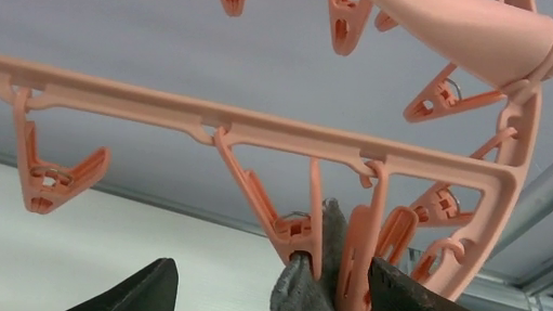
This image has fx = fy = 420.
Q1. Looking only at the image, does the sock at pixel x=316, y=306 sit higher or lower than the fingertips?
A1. The sock at pixel x=316, y=306 is lower in the image.

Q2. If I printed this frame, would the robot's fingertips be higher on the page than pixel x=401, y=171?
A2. No.

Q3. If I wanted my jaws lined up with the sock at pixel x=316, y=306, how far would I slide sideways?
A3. Maybe 2.0 cm to the right.

